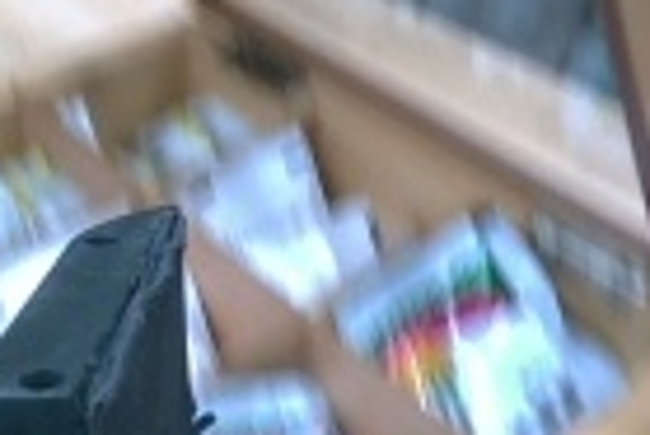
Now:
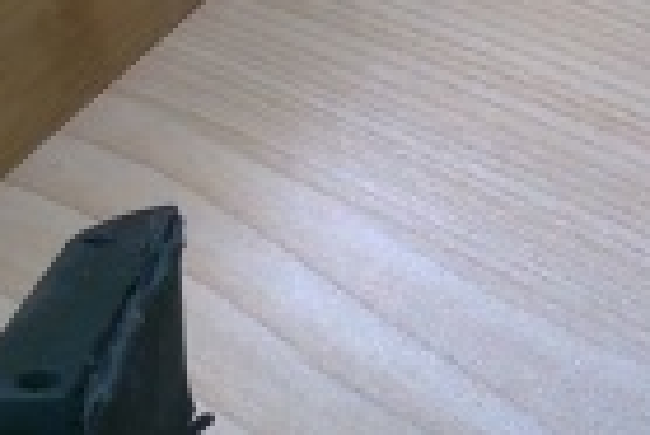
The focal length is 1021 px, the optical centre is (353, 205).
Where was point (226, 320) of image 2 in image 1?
out of view
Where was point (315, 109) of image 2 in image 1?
out of view
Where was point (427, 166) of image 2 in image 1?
out of view
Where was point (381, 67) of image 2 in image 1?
out of view
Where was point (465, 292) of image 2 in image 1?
out of view
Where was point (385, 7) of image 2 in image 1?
out of view
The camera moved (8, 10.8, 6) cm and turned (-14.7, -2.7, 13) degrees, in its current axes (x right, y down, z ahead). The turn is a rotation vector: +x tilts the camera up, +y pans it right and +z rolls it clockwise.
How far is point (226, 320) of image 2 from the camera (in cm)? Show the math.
Match in image 1: out of view, so can't triangulate
Depth by eye ≈ 16.0 cm
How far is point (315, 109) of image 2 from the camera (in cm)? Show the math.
Match in image 1: out of view, so can't triangulate
Depth by eye ≈ 18.5 cm
